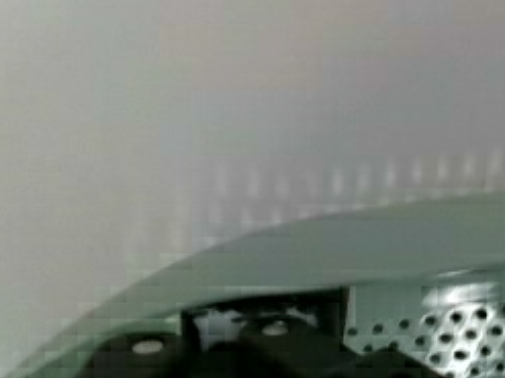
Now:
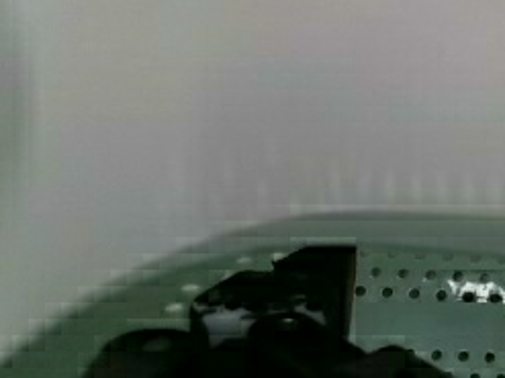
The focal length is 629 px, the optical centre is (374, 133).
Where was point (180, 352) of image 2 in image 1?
on the gripper
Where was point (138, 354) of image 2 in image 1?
on the gripper
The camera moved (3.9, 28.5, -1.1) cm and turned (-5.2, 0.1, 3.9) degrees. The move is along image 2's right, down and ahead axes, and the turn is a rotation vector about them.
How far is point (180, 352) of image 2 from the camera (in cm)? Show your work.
In image 1: it moves with the camera, so can't triangulate
Depth by eye: about 9.4 cm
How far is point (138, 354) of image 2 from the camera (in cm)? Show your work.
In image 1: it moves with the camera, so can't triangulate
Depth by eye: about 9.3 cm
